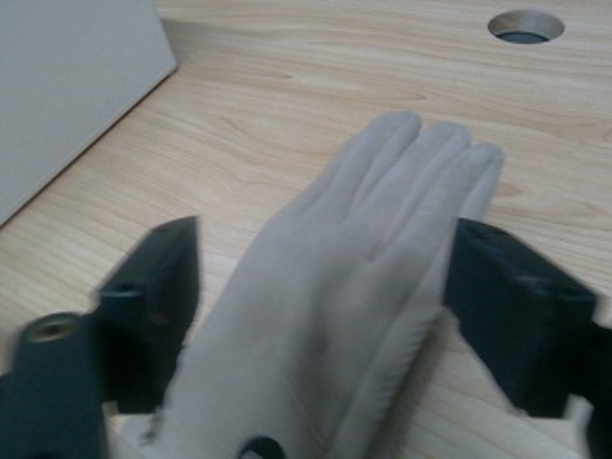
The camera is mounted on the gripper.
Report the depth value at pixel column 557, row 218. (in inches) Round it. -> 8 in
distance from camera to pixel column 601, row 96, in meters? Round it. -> 0.26 m
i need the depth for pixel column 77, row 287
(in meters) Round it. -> 0.21 m
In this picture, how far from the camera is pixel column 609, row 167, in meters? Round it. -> 0.22 m
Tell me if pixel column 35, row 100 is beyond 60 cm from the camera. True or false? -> false
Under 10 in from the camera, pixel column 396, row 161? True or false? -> true
